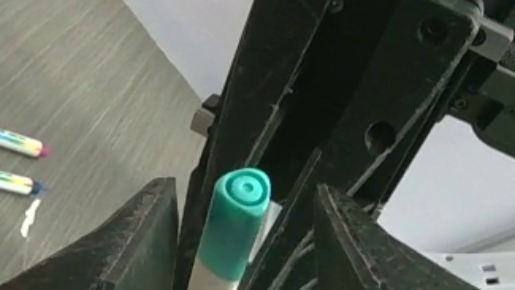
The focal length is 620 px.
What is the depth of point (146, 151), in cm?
53.2
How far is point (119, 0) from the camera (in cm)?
61.0
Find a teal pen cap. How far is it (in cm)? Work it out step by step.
Position in the image: (240, 203)
Edges: (209, 214), (258, 230)
Size in the image = √((258 − 209)² + (230 − 214)²) = 52 px
Physical size ≈ 1.1 cm
Distance = focal length × physical size ÷ size in the image = 620 × 1.1 ÷ 52 = 13.1 cm
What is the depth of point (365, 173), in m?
0.176
